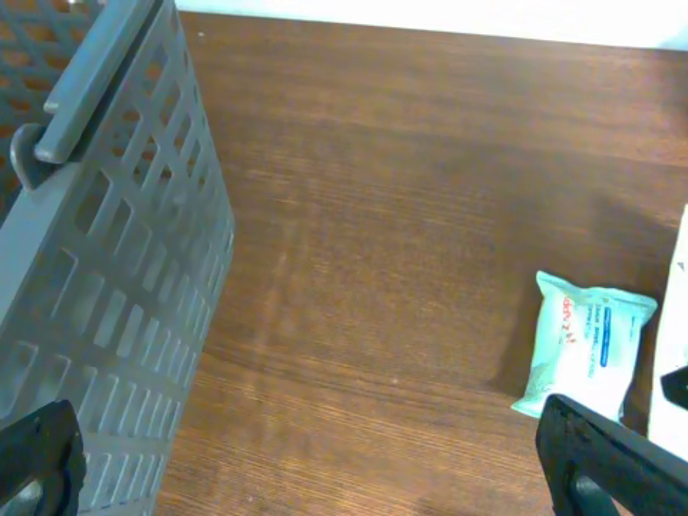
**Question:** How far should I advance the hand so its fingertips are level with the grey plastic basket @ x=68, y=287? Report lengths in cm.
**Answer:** 8.7 centimeters

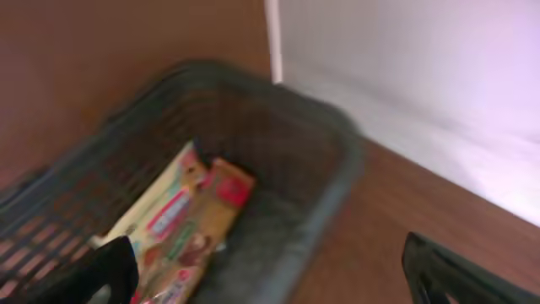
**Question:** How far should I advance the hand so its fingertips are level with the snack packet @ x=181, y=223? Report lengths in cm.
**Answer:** 28.9 centimeters

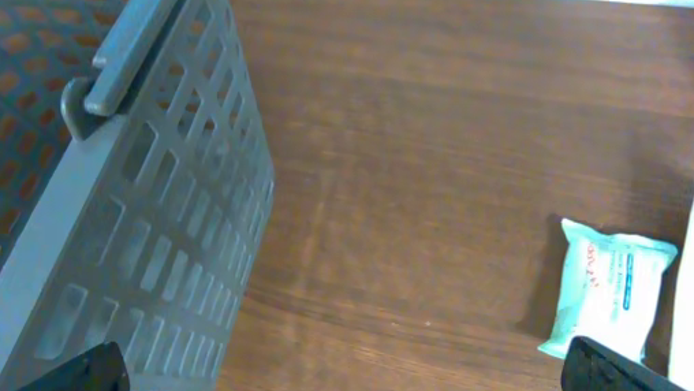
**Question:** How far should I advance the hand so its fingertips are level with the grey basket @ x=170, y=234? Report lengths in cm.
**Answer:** 13.1 centimeters

